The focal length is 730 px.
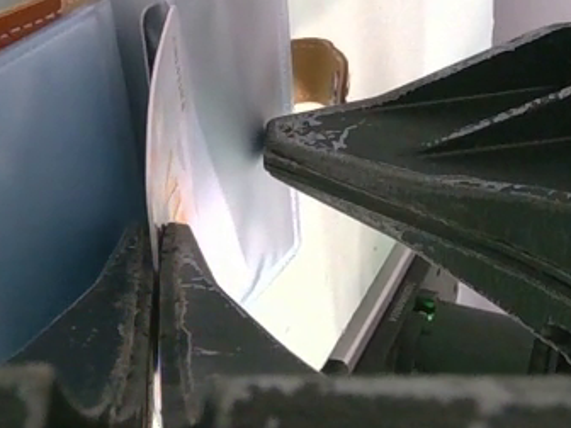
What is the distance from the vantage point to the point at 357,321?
1.159 ft

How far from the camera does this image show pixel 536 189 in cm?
14.6

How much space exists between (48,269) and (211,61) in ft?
0.21

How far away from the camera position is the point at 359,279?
342 mm

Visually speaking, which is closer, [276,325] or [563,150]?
[563,150]

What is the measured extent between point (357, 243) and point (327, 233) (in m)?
0.04

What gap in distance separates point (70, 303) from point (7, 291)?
0.02m

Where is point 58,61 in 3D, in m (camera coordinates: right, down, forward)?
(-0.038, -0.025, 0.117)

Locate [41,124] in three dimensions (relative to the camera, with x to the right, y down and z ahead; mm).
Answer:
(-40, -14, 114)

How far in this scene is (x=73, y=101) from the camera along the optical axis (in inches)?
4.78

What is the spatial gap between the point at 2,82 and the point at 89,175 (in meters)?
0.03

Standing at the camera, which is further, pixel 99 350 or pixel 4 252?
pixel 4 252

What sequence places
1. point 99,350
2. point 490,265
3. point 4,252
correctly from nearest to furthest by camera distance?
point 99,350, point 4,252, point 490,265

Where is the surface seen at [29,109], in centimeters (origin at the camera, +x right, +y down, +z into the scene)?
(-4.1, -1.6, 11.0)

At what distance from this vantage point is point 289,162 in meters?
0.18

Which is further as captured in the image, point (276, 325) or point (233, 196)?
point (276, 325)

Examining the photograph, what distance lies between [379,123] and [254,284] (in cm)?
5.5

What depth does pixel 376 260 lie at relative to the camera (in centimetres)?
36.3

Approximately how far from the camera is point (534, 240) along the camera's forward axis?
0.490 feet

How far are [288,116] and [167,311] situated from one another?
0.323ft

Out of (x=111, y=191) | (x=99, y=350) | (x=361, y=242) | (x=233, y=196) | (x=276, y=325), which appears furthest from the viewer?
(x=361, y=242)

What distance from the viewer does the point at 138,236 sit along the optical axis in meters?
0.13

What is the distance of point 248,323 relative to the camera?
0.10 meters
